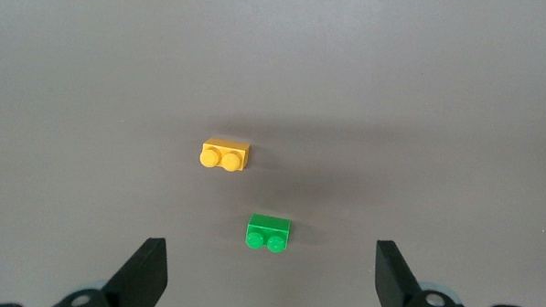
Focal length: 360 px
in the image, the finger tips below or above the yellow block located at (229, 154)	Below
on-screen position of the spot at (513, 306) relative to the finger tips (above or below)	Below
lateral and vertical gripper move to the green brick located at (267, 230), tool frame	3.2 cm to the left and 14.4 cm down
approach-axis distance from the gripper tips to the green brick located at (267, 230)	35.3 cm
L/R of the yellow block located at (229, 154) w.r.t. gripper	Left
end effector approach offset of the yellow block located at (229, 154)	33.5 cm
